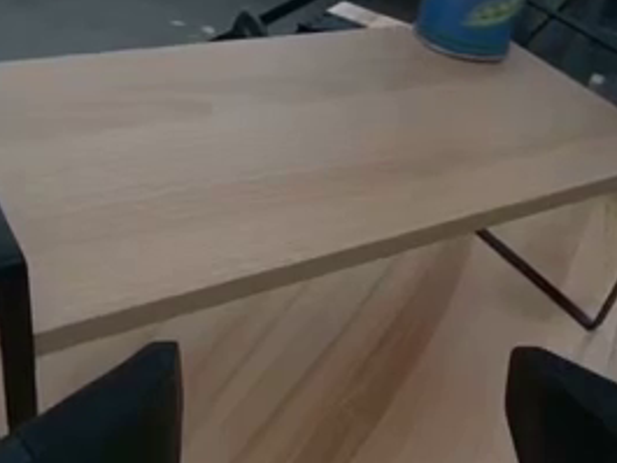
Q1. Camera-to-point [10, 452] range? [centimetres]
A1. about 6.9 centimeters

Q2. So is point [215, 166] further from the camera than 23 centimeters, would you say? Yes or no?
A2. yes

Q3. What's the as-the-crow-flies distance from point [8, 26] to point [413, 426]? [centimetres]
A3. about 259.1 centimeters

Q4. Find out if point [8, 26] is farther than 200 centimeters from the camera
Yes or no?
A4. yes

